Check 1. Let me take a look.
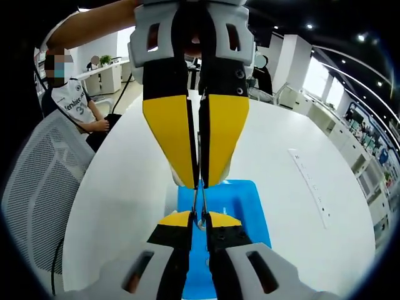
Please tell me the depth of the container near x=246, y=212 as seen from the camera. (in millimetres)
196 mm
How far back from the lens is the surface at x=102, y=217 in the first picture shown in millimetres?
159 mm
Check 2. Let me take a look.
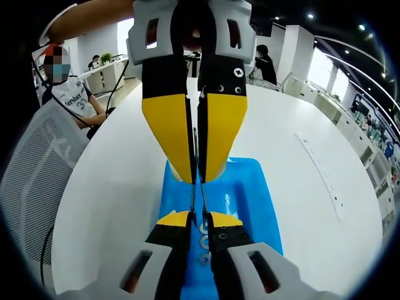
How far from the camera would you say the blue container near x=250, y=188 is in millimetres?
169 mm
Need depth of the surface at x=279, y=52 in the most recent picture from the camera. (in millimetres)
2723 mm
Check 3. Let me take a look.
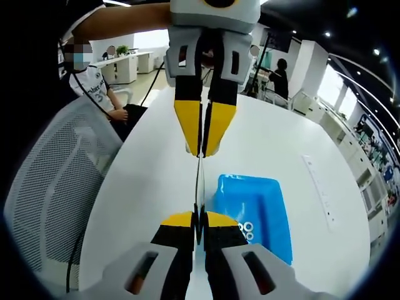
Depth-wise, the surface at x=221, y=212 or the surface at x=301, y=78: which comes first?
the surface at x=221, y=212
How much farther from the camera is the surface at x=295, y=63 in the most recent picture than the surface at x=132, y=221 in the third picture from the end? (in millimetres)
2502 mm
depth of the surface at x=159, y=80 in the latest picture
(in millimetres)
2826 mm
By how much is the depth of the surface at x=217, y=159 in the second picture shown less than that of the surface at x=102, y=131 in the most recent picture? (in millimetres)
169 mm
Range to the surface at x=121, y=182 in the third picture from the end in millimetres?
219 mm
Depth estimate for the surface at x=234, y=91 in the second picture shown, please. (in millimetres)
57 mm
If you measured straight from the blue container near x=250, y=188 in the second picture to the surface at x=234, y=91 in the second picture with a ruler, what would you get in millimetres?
147 mm
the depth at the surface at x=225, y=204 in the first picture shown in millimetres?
218 mm
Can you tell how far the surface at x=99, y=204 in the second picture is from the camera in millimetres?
147 mm
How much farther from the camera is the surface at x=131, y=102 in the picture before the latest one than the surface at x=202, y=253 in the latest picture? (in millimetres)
219 mm
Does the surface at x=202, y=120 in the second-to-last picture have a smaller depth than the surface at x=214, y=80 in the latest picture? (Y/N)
Y
